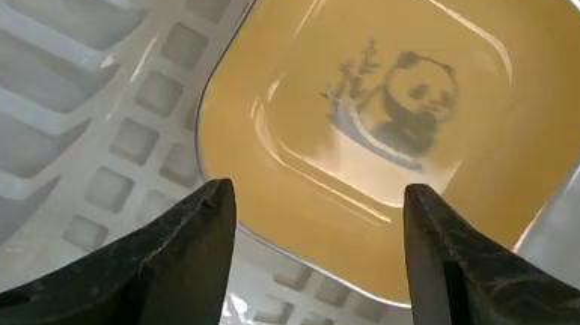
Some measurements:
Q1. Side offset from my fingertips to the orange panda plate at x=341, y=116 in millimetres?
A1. 6 to the right

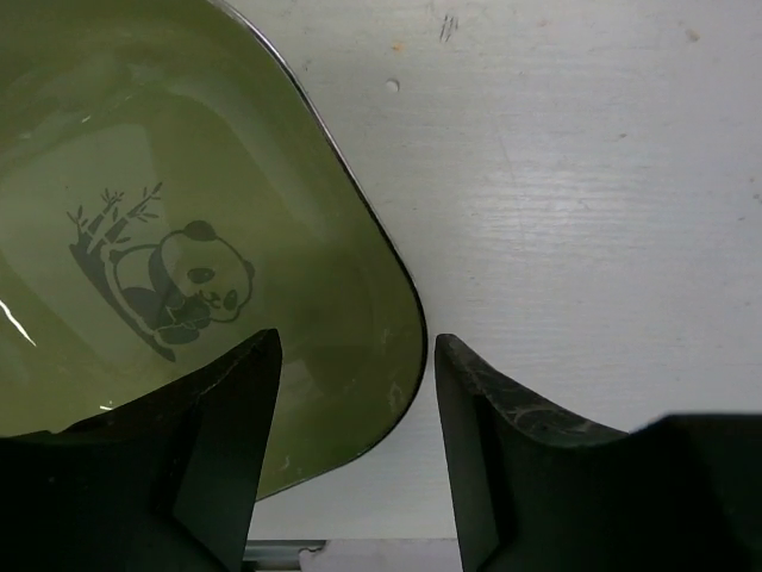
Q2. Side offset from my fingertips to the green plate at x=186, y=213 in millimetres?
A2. 52 to the left

